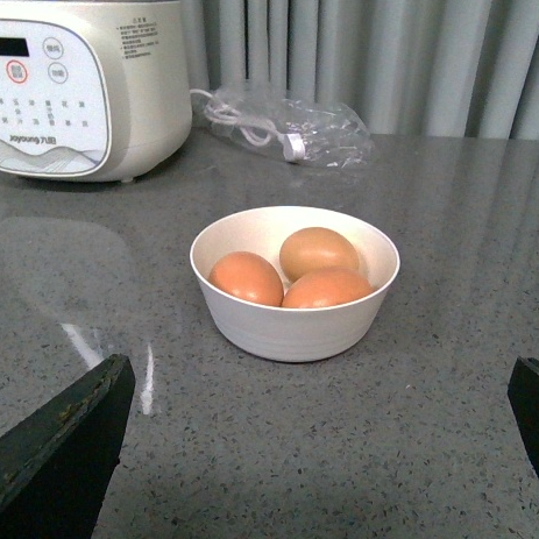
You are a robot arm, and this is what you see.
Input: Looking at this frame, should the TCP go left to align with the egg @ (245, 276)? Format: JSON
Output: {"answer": true}
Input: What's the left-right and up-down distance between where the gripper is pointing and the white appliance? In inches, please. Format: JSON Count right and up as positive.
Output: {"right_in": -7.3, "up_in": 0.6}
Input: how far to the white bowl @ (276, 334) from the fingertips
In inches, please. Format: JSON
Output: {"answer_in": 5.3}
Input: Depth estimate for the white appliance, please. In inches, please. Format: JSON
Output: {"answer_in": 15.3}
